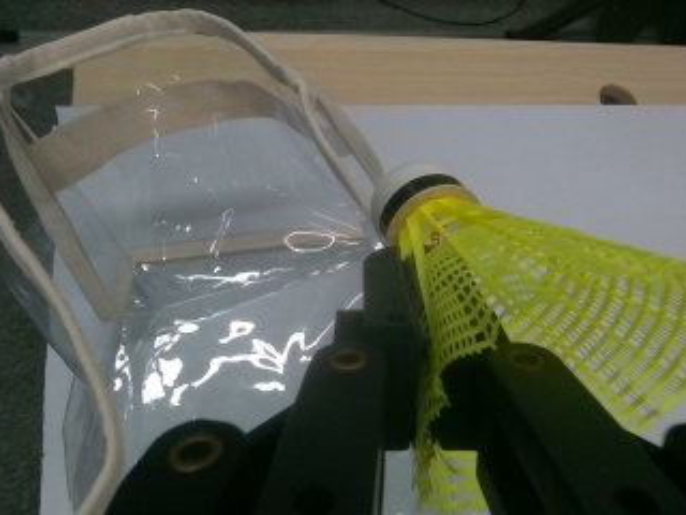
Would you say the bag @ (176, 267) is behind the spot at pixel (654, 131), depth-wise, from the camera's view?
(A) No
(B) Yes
A
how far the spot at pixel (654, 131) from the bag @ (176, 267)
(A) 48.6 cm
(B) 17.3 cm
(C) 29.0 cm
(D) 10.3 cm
A
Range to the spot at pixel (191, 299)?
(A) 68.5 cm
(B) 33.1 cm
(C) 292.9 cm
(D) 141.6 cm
B
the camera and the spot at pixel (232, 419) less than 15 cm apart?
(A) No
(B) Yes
A
